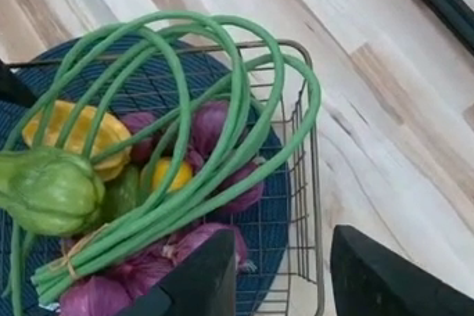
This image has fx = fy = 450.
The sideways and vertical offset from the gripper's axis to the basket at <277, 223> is 2.7 cm right and 15.1 cm down.
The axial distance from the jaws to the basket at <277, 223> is 30.4 cm.
